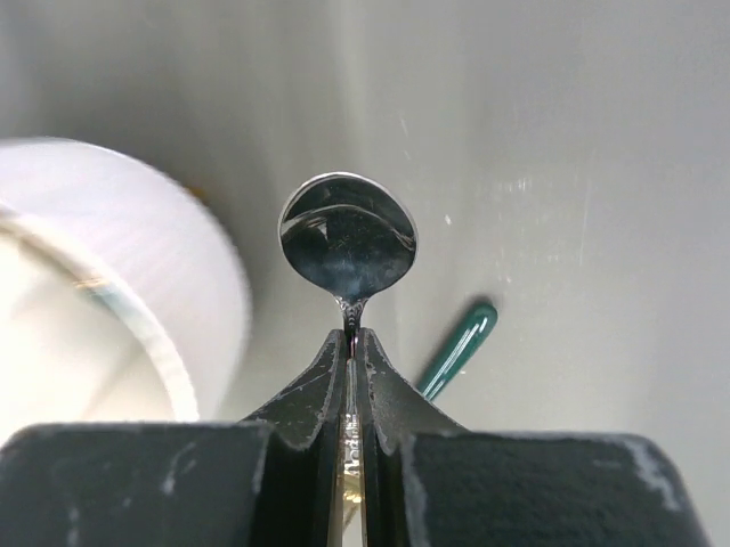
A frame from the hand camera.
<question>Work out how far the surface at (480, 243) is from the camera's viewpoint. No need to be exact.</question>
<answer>It's 22 cm away.</answer>
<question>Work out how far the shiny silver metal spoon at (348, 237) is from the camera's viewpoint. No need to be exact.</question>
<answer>It's 13 cm away.</answer>
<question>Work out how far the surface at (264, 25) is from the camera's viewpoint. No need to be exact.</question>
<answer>It's 18 cm away.</answer>
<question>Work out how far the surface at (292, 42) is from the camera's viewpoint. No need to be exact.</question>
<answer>It's 18 cm away.</answer>
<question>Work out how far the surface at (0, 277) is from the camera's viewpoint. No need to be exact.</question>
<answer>It's 14 cm away.</answer>
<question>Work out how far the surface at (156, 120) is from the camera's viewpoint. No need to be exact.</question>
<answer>It's 20 cm away.</answer>
